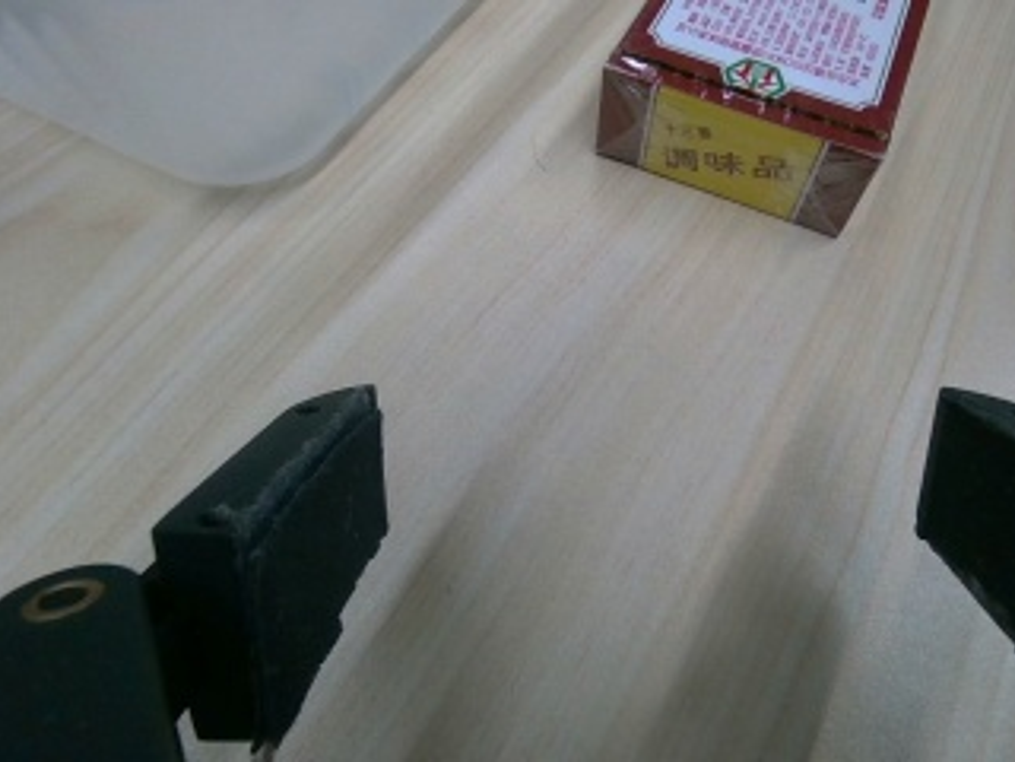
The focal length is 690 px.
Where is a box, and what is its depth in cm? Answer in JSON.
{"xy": [753, 87], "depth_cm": 14.1}
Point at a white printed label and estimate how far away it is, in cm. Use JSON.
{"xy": [823, 39], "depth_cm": 15.0}
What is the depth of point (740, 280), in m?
0.15
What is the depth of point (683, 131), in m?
0.15
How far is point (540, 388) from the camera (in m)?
0.13
